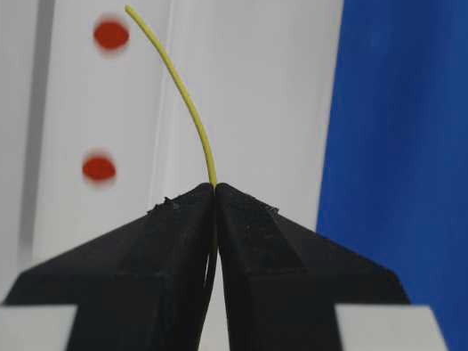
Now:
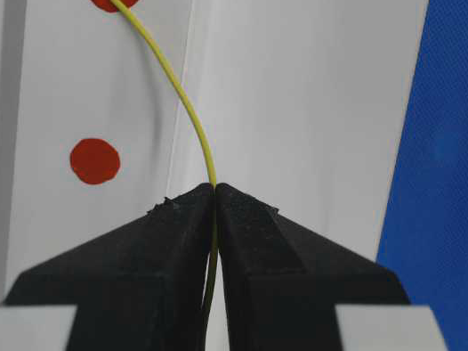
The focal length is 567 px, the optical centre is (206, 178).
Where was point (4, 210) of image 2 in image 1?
[41, 93]
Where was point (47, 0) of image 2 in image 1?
out of view
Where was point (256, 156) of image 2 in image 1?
[230, 51]
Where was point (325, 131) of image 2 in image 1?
[280, 31]
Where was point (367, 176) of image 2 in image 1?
[314, 67]
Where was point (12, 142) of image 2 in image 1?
[50, 36]
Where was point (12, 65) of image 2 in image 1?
out of view
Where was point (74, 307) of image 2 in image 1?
on the gripper
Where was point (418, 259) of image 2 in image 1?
[360, 136]
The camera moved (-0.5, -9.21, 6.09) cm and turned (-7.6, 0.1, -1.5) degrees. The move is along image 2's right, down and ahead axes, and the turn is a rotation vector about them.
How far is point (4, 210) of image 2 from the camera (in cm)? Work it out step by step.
In image 1: (41, 93)
Lens distortion: small
Without the rotation = (41, 93) rotated by (7.6, -0.1, 1.5) degrees = (38, 10)
Shift in y = 10 - 210 = -200 px
Pixels from centre = 10 - 178 = -168 px
Depth = (focal length * move down - pixels from centre * move ahead) / shift = (567 * (-9.21) - (-168) * 6.09) / (-200) = (-5222.07 - (-1023.12)) / (-200) = -4198.95 / (-200) = 21.0 cm
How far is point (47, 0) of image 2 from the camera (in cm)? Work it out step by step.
In image 1: out of view, so can't triangulate
Depth by eye ~ 18.2 cm
